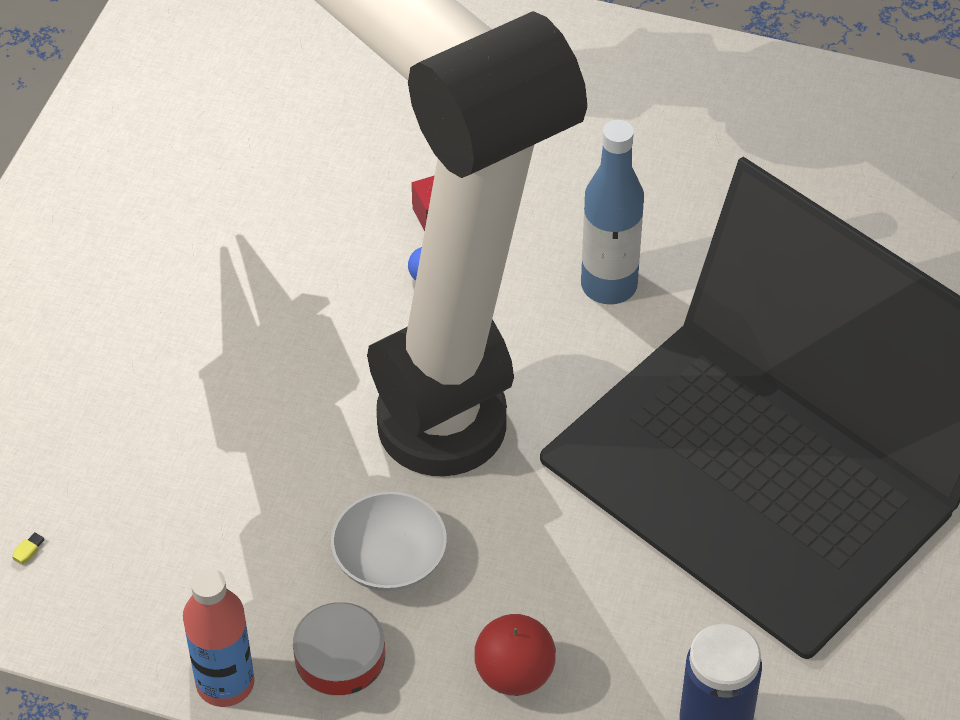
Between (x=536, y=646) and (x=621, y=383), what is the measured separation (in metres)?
0.358

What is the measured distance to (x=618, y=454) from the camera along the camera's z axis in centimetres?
236.1

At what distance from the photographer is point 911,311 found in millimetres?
2263

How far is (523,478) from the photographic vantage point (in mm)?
2358

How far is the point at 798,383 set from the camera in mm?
2390

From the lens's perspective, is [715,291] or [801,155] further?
[801,155]

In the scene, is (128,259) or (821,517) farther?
(128,259)

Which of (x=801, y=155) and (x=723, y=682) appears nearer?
(x=723, y=682)

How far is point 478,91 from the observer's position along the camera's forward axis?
1.849m

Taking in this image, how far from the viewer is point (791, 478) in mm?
2341

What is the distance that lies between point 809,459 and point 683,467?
125mm

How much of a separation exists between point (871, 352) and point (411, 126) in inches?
24.61

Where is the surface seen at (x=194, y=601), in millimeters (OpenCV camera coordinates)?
(-252, 213, 2097)

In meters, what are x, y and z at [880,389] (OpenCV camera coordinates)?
(0.391, 0.029, 2.323)

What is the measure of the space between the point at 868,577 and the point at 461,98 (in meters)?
0.706

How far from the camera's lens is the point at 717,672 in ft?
6.824

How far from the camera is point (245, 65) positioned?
2717mm
